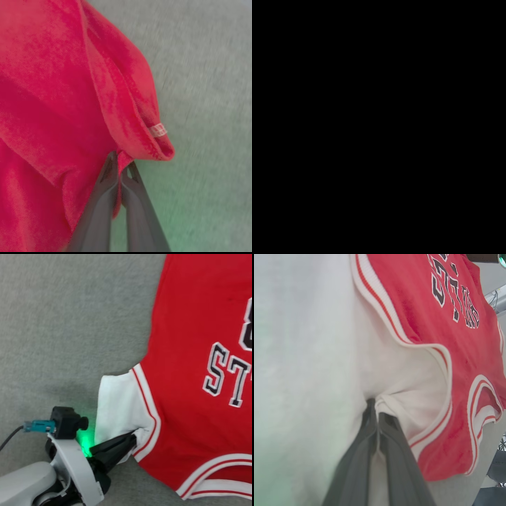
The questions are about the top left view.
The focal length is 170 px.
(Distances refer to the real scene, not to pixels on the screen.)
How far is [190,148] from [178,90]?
41 mm

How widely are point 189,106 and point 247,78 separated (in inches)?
2.09

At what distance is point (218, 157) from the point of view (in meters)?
0.122

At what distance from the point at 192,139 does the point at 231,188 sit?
0.145ft

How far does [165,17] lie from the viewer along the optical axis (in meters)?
0.126

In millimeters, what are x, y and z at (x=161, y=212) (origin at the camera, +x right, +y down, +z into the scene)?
(23, 56, 114)

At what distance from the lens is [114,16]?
12.0cm

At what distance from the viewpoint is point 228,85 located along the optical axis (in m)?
0.129

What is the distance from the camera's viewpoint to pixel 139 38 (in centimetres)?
12.1

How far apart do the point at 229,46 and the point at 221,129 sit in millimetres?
64

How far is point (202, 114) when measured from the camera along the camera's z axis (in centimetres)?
12.3

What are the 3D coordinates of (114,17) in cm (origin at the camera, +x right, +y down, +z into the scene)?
(-0.8, -7.6, 12.0)

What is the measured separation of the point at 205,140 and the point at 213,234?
6.4 cm

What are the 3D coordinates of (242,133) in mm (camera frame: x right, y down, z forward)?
(83, 5, 127)

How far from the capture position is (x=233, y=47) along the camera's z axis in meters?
0.133

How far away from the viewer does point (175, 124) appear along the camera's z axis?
119 mm

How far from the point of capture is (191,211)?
0.384 feet

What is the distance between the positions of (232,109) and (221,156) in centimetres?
3.4
